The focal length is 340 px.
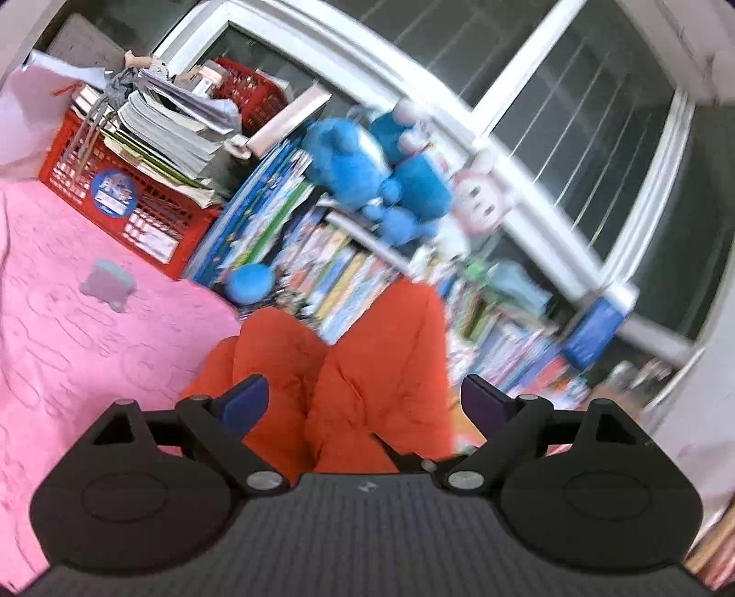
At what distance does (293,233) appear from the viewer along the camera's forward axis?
580mm

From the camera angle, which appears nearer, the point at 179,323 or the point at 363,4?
the point at 179,323

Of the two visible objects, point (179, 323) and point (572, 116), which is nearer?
point (179, 323)

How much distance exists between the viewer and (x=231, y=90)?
0.464 meters

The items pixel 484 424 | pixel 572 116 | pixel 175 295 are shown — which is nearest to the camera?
pixel 484 424

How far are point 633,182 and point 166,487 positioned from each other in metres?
1.537

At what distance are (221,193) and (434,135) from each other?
19.94 inches

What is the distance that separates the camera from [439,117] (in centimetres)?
70.2

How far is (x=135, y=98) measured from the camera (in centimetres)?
38.1

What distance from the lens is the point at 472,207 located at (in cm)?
71.5

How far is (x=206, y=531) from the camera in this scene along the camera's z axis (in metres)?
0.044

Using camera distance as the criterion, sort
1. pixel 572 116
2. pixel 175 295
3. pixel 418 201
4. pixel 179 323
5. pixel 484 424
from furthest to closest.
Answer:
pixel 572 116 > pixel 418 201 > pixel 175 295 > pixel 179 323 > pixel 484 424

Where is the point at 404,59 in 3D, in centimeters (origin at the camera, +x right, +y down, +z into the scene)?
(8.6, -54.7, 64.8)

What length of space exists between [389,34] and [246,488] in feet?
3.362

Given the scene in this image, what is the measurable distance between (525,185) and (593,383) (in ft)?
1.931

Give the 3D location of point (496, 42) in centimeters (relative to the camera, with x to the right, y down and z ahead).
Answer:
(38.8, -76.5, 76.1)

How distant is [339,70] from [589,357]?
962 mm

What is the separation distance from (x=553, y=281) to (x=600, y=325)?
21.4cm

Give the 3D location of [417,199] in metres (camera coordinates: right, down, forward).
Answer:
(0.096, -0.185, 0.622)

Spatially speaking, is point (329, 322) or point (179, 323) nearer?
point (179, 323)

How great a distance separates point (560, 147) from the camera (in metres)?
0.923

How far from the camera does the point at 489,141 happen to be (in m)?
0.743

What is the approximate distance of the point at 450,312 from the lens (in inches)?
29.37
